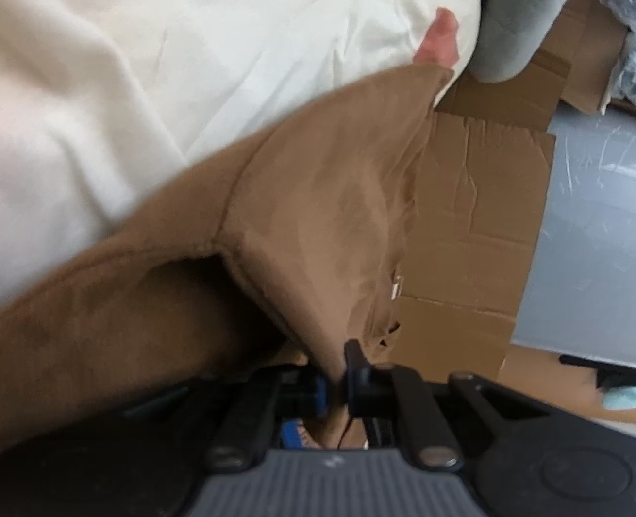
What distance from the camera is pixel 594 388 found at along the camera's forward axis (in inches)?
25.19

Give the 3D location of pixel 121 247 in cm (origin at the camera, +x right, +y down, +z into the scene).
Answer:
(-4.2, -0.2, 6.9)

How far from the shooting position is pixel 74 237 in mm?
65

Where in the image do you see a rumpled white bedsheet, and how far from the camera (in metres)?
[143,70], 0.065 metres

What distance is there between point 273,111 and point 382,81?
71 mm

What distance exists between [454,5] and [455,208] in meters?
0.344

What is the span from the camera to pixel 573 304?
1.548 ft

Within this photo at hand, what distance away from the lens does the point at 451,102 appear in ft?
1.511

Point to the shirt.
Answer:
[327, 215]

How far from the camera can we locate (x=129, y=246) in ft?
0.227

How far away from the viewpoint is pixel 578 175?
0.415 metres

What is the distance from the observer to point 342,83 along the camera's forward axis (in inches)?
5.61

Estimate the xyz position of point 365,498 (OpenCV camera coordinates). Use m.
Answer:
(0.007, 0.039, 0.048)

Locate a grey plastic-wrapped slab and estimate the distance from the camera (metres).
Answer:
[628, 240], 0.403 metres

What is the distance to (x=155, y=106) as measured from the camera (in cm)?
7.4

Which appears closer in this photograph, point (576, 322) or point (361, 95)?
point (361, 95)

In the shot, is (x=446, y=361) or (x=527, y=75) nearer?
(x=527, y=75)

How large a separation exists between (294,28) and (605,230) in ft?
1.791

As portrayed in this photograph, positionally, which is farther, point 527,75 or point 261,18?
point 527,75

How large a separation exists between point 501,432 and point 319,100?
120 mm
